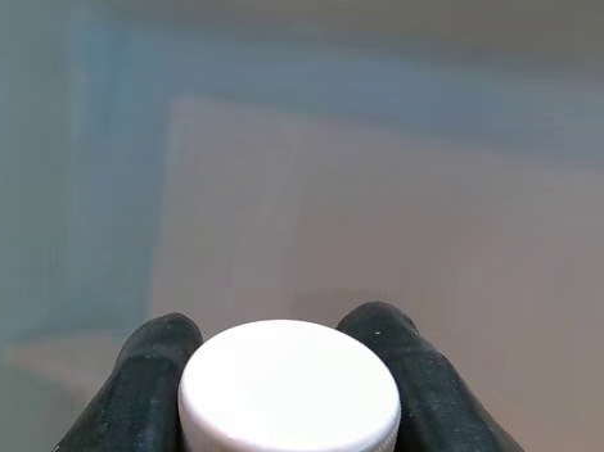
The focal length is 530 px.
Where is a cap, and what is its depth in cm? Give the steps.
Location: (291, 407)
Edges: (184, 439), (393, 439)
Apparent size = 393 - 184 = 209 px
Real size ≈ 2.5 cm
Depth = focal length * real size / apparent size = 530 * 2.5 / 209 = 6.3 cm
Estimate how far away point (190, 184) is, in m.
0.256
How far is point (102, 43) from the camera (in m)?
0.240
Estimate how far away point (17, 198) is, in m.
0.259
